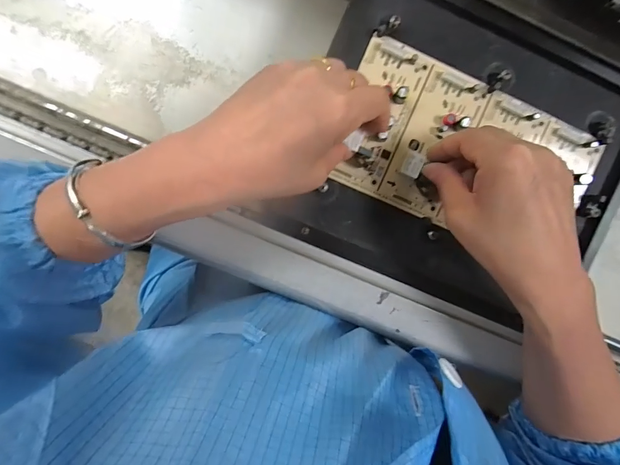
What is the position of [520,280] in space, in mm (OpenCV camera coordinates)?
(128, 29, 212)

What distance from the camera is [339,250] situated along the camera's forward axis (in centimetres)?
31.6

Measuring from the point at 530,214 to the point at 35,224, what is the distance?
29.2 centimetres

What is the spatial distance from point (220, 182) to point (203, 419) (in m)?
0.122

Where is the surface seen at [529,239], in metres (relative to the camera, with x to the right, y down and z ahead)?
(0.132, 0.004, 0.207)

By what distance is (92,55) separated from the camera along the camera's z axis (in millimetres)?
402

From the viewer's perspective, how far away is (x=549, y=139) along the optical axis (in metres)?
0.298

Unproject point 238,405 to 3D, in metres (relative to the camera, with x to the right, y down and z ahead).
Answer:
(-0.033, 0.083, 0.187)

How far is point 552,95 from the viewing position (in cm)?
29.1

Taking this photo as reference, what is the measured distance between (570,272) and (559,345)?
0.162 feet

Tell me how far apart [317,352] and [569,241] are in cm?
17.0

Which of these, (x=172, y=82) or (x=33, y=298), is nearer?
(x=33, y=298)

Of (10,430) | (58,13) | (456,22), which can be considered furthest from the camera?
(58,13)

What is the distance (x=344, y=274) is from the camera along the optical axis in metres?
0.313

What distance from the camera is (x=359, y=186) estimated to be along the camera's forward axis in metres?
0.309

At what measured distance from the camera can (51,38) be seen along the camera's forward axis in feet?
1.315

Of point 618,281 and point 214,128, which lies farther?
point 618,281

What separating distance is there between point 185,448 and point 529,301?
0.655ft

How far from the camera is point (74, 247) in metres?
0.234

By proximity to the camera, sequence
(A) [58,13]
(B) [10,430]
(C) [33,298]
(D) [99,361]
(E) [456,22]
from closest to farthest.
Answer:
(B) [10,430]
(D) [99,361]
(C) [33,298]
(E) [456,22]
(A) [58,13]

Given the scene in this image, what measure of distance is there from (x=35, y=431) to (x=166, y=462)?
0.050 meters

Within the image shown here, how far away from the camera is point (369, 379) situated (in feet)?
0.754

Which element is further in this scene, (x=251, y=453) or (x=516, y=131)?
(x=516, y=131)
